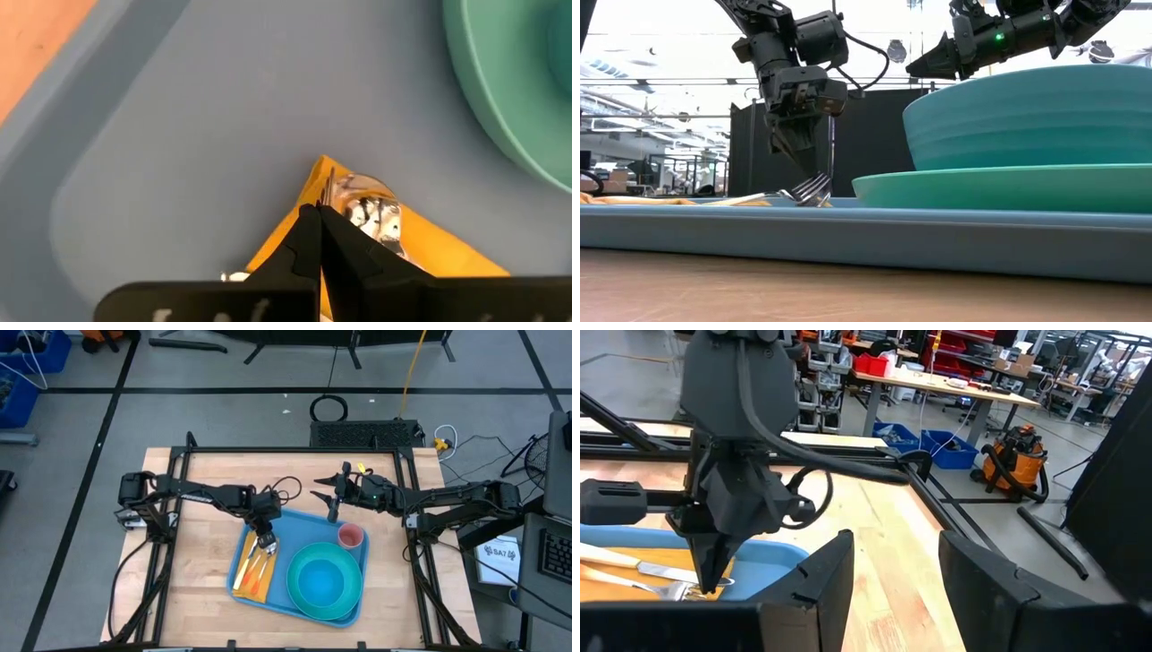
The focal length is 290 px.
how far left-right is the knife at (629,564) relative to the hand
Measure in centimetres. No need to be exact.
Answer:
28 centimeters to the left.
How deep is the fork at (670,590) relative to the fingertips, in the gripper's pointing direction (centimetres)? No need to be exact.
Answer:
15 centimeters.
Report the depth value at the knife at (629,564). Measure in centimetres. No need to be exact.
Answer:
About 32 centimeters from the camera.
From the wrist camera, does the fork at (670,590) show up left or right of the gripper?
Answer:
Left!
